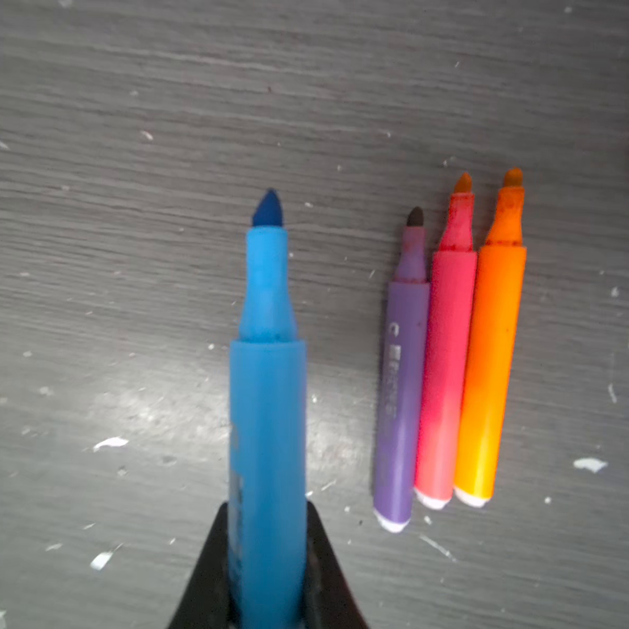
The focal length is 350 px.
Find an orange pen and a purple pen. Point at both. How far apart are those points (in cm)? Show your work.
Orange pen: pixel (503, 252), depth: about 12.3 cm
Purple pen: pixel (405, 333), depth: about 13.3 cm
Gap in the image plane: about 4.1 cm
Depth gap = 13.3 - 12.3 = 1.0 cm
Total distance = sqrt(gap in the image plane^2 + depth gap^2) = sqrt(4.1^2 + 1.0^2) = 4.2 cm
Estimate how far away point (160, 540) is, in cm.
17.3
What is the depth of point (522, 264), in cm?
12.4
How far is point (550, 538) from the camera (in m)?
0.16
